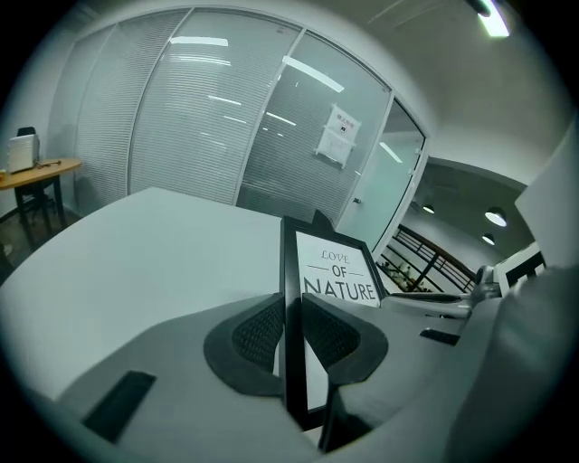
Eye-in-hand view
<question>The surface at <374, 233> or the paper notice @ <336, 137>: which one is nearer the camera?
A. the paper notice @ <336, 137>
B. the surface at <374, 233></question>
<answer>A</answer>
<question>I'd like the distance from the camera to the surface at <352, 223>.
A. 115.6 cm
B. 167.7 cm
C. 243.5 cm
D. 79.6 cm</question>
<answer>C</answer>
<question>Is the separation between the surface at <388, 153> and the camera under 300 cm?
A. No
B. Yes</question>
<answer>B</answer>
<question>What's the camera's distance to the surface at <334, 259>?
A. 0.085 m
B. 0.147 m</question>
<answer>B</answer>
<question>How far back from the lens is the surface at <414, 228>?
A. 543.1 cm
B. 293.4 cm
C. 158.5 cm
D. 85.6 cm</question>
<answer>A</answer>
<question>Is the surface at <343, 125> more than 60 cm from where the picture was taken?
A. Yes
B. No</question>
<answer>A</answer>
